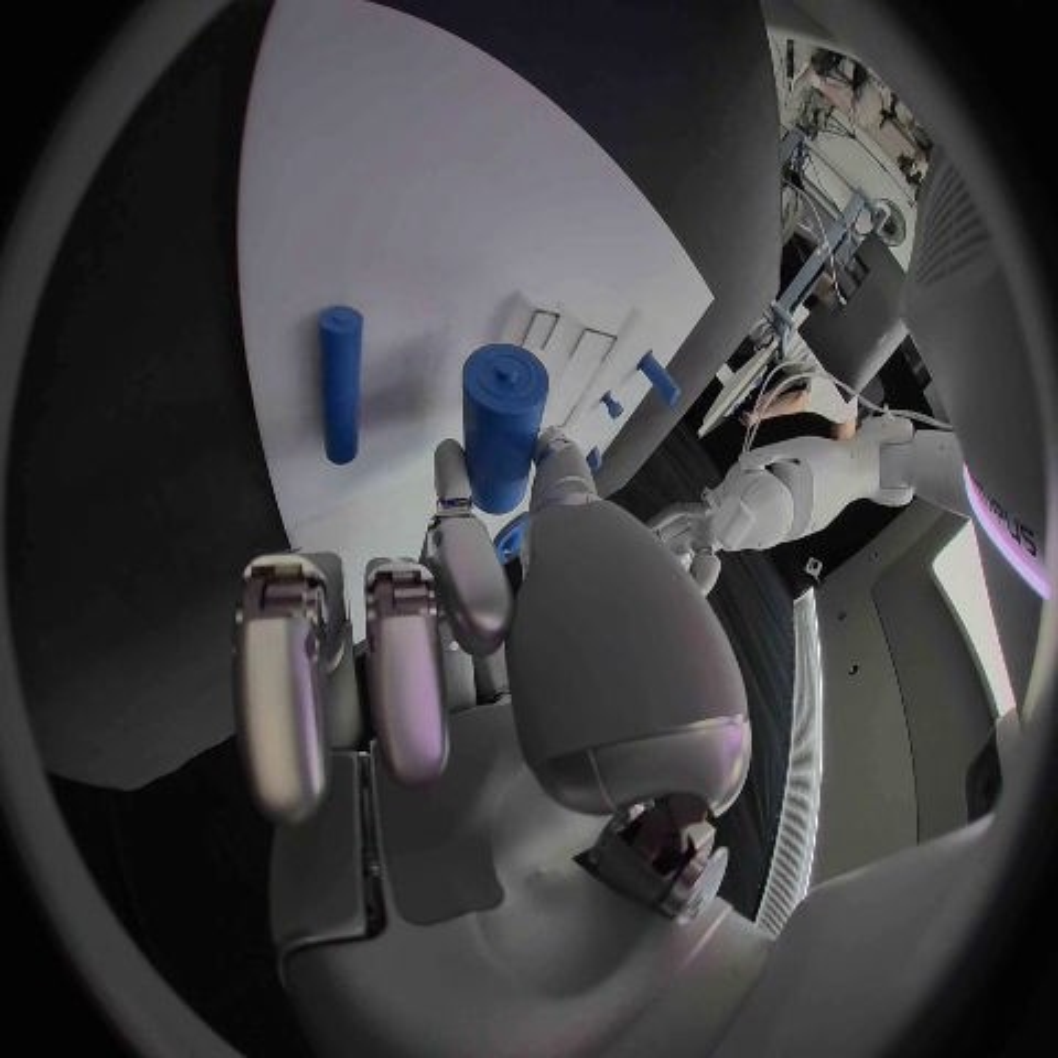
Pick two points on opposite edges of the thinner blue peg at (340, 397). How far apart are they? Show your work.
True size ≈ 5.0 cm
Opposite edges: (340, 307), (340, 463)
Apparent size = 463 - 307 = 156 px
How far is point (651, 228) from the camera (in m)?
0.136
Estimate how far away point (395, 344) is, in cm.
10.6
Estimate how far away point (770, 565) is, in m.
1.973
